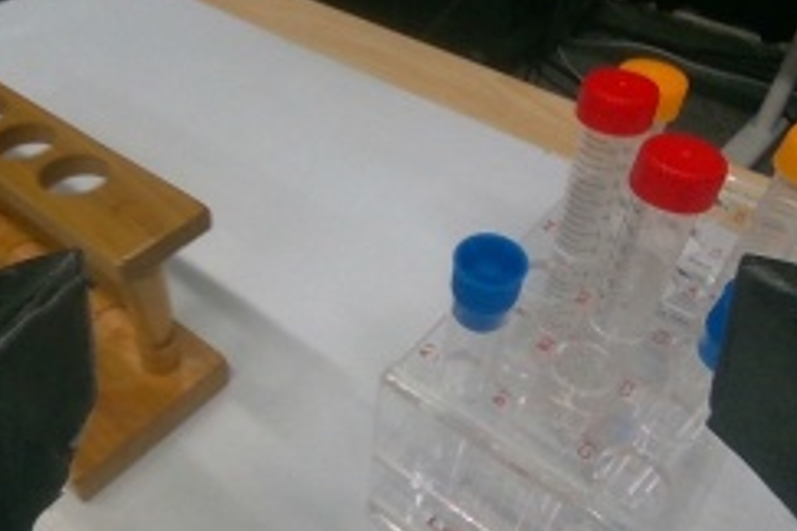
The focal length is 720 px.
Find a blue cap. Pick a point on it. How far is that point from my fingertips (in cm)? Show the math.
Where the fingertips would meet: at (386, 286), depth: about 11.2 cm
Blue cap: at (487, 257), depth: about 15.9 cm
Forward = object depth - fingertip depth = 15.9 - 11.2 = 4.7 cm
Right of the fingertips: about 2.6 cm
Down from the fingertips: about -0.4 cm
Distance = sqrt(forward^2 + right^2 + down^2) = sqrt(4.7^2 + 2.6^2 + (-0.4)^2) = 5.4 cm
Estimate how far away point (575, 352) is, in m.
0.200
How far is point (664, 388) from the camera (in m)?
0.192
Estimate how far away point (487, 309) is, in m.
0.158
